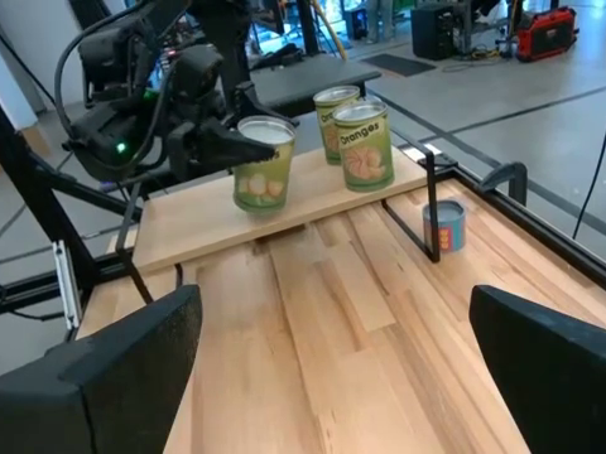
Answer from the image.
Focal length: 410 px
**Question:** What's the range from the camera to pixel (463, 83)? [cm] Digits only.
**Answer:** 396

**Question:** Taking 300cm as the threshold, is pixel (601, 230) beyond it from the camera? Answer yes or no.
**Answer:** no

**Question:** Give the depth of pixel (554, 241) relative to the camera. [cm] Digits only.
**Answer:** 58

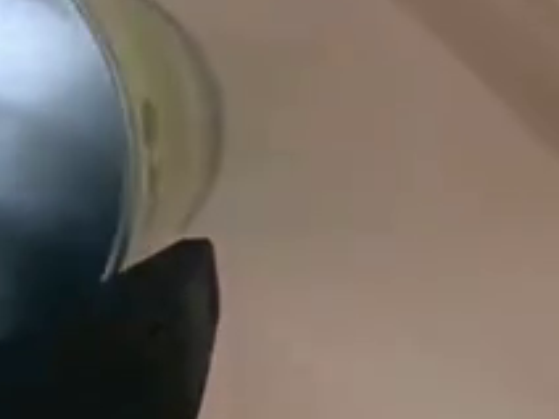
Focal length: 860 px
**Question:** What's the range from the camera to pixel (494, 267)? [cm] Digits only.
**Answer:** 20

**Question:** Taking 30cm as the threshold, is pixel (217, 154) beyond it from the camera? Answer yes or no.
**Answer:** no

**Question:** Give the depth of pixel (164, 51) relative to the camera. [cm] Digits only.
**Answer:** 19

